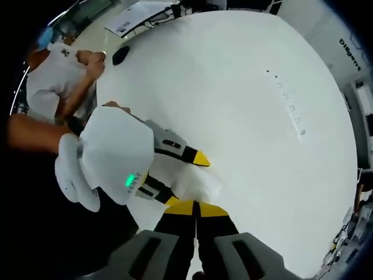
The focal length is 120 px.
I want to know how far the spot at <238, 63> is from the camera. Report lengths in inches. 12.4
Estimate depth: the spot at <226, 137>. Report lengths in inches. 11.9
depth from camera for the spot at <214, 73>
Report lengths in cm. 31.9
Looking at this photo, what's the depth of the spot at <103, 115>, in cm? 7.7
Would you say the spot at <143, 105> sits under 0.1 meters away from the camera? No
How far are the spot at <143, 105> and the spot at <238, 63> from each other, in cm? 32.4
